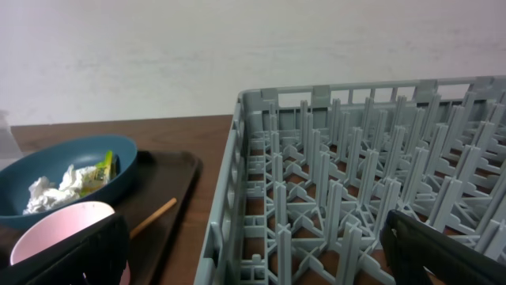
Q: Looking at the image, does the brown tray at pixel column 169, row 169 sit to the right of the end effector?
A: No
Q: What is the projected distance from the fingertips to the brown tray along the approach direction?
A: 307 millimeters
